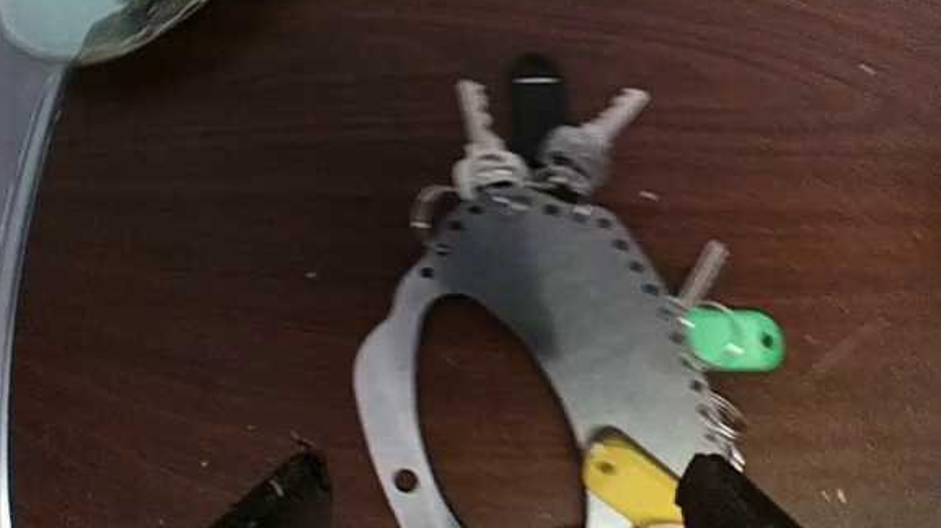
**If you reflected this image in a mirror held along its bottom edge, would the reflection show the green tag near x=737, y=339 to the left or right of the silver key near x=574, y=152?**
Right

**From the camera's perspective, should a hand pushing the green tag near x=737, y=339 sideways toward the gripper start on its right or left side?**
Right

